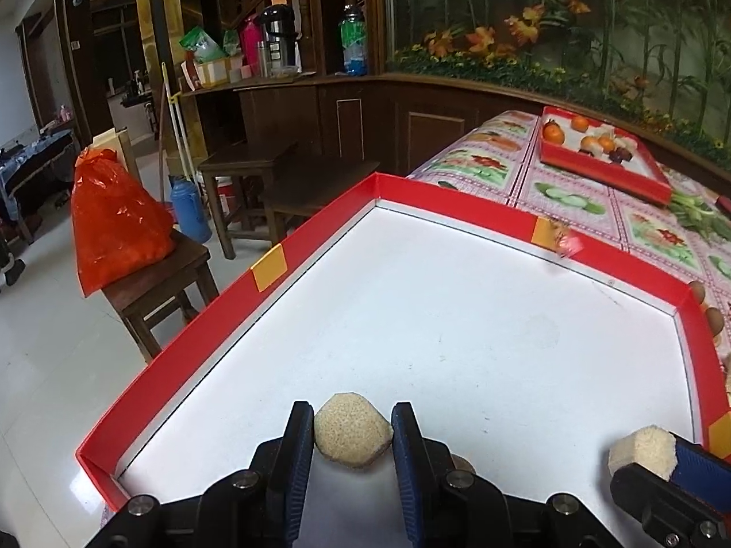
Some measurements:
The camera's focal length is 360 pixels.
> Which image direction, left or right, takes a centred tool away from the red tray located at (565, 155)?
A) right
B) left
B) left
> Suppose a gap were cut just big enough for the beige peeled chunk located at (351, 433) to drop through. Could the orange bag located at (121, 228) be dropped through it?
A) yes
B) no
B) no
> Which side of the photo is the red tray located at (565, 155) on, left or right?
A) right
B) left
A) right
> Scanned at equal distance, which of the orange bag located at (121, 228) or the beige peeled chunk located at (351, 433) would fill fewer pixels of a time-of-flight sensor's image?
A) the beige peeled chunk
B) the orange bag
A) the beige peeled chunk
